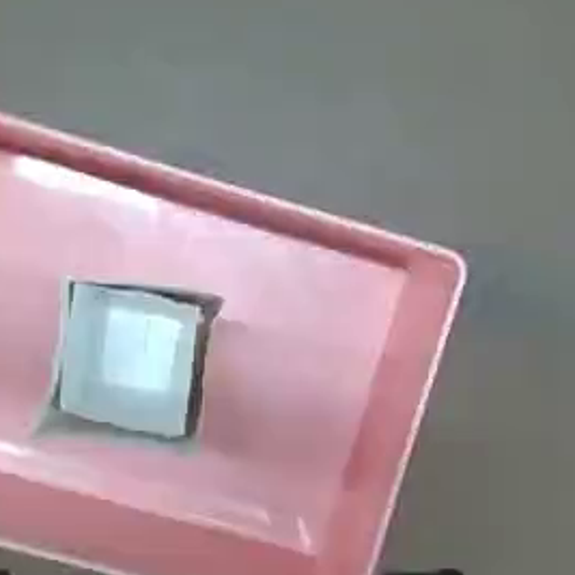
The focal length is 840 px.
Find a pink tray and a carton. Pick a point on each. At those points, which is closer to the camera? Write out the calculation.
Pink tray: at (356, 386), depth ~ 58.7 cm
Carton: at (134, 358), depth ~ 43.6 cm
Depths: 43.6 < 58.7
Answer: carton
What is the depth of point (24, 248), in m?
0.566
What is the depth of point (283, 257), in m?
0.575
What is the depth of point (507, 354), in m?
0.591
